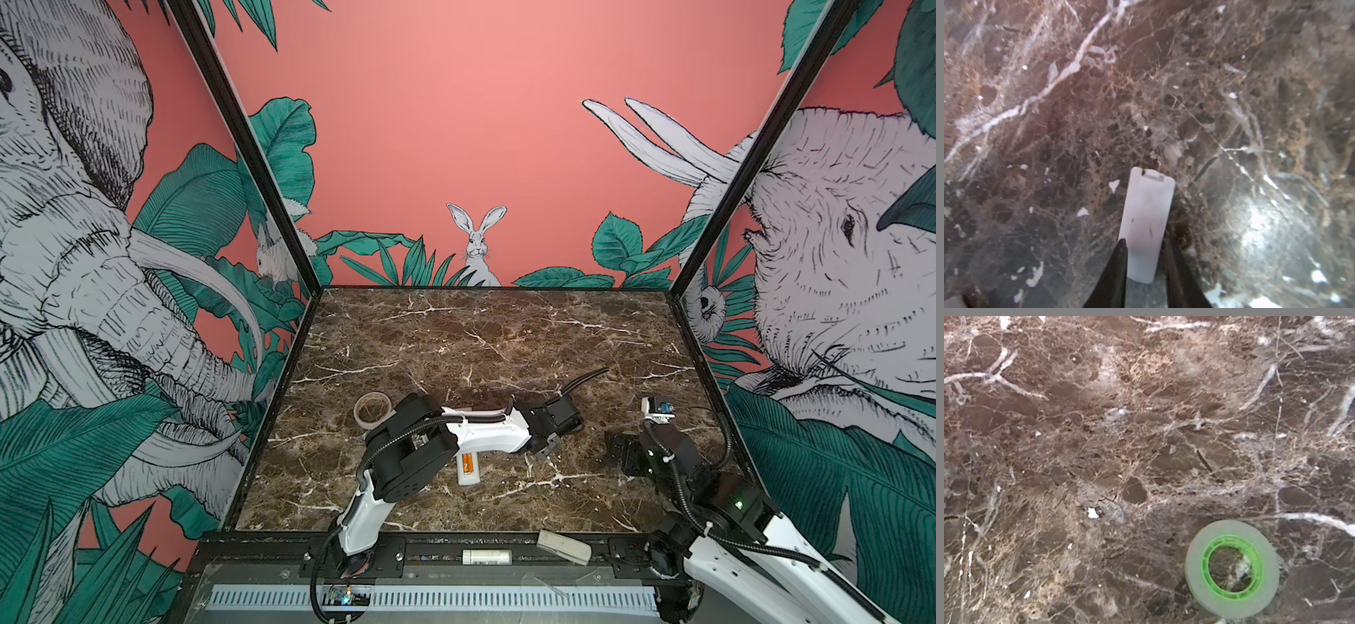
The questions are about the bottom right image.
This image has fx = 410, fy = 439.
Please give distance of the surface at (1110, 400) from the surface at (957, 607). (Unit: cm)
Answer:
16.1 centimetres
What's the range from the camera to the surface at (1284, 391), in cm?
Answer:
28.9 centimetres
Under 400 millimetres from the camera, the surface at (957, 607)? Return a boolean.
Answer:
true
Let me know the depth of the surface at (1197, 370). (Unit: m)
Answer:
0.295 metres
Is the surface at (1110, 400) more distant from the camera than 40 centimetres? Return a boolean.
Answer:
false
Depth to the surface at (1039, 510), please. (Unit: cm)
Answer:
25.9 centimetres
